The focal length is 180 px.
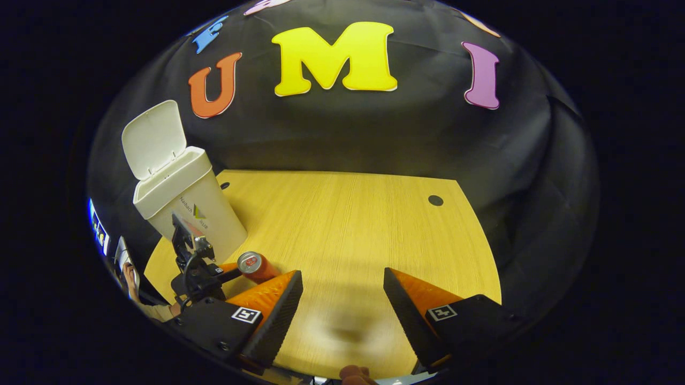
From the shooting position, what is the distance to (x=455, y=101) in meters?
0.341

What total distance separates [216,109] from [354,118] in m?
0.542

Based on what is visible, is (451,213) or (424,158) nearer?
(451,213)

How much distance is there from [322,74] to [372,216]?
48.4 centimetres

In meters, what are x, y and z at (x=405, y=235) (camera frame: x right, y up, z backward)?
(0.161, -0.109, -0.410)

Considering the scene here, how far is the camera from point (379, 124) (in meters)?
0.449

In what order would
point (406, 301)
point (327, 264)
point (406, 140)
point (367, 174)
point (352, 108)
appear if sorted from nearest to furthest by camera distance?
point (406, 301)
point (327, 264)
point (352, 108)
point (406, 140)
point (367, 174)

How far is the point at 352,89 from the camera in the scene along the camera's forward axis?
1.251 ft

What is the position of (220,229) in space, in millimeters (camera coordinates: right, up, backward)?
(-287, -84, -320)

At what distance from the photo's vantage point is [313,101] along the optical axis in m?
0.419

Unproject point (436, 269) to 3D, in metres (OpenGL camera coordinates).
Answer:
(0.220, -0.189, -0.325)

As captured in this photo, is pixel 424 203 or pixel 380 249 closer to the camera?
pixel 380 249

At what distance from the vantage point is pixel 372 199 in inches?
20.50

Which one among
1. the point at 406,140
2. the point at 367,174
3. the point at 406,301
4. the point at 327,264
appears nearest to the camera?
the point at 406,301

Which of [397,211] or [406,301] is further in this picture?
[397,211]

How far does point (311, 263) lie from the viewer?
361mm

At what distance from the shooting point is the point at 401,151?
0.510 m

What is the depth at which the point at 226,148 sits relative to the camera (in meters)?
0.560

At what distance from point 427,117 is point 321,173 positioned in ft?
1.423

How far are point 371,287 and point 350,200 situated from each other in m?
0.295

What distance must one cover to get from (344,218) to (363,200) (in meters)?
0.096

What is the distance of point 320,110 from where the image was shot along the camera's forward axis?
1.441ft

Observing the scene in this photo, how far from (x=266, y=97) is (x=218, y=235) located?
0.477 m
